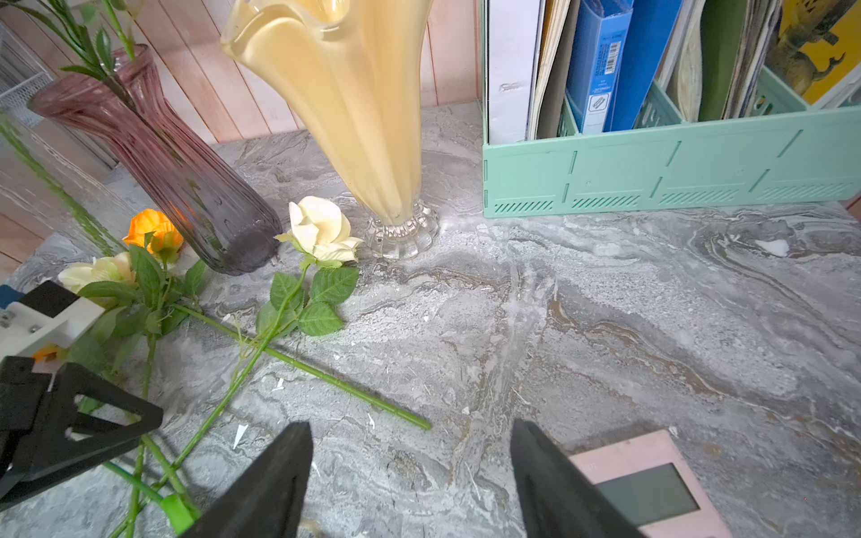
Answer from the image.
From the camera's view, to which side is the gripper displaced from the cream bloom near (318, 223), right or left?
Right
If the arm drove the camera straight at either of the pale yellow vase or the cream bloom at the same speed, which would leave more time to stop before impact?
The cream bloom
If the camera faces along -z, as in OpenGL, which would have the larger z coordinate, the pale yellow vase or the cream bloom?
The pale yellow vase
To come at the cream bloom from its side facing the gripper, should you approach it from its right or left, in the camera's view?
Right
